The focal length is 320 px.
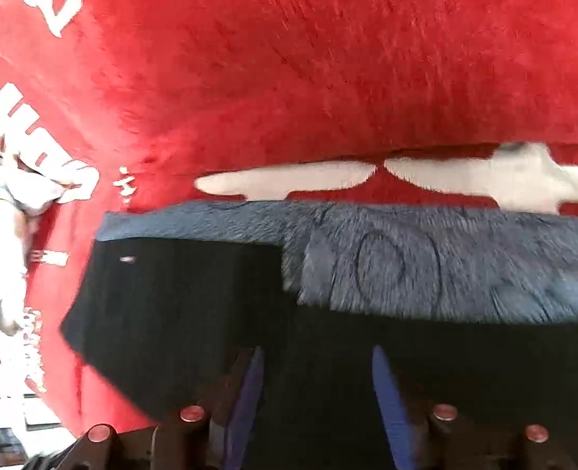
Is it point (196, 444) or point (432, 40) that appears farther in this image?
point (432, 40)

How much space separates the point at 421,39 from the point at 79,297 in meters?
0.448

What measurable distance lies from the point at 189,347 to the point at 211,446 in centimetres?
18.6

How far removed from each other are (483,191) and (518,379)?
109 millimetres

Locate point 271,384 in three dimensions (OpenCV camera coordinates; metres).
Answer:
(-0.012, 0.093, 0.187)

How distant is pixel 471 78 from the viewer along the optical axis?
0.117 meters

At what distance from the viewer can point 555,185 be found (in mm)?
140

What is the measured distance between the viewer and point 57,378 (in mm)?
447

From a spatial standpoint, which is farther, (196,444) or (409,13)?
(409,13)

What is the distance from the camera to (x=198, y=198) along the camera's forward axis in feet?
1.005

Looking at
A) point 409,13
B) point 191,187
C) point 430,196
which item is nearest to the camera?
point 409,13

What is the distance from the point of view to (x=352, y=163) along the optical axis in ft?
0.717

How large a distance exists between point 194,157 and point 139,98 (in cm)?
8.0

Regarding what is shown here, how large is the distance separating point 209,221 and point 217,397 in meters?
0.180

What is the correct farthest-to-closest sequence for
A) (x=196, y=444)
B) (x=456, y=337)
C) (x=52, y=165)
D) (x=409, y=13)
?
(x=52, y=165) > (x=456, y=337) > (x=409, y=13) > (x=196, y=444)

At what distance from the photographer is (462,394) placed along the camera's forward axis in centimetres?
13.0

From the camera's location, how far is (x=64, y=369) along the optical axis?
1.438ft

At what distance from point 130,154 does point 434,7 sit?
347 mm

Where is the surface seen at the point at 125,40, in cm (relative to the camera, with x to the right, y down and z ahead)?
(-11.1, -13.2, 16.7)

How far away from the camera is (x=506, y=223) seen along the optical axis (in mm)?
148

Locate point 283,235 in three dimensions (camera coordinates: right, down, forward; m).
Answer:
(-0.004, 0.000, 0.209)

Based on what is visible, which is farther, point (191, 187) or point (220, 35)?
point (191, 187)

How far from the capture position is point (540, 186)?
0.145 m
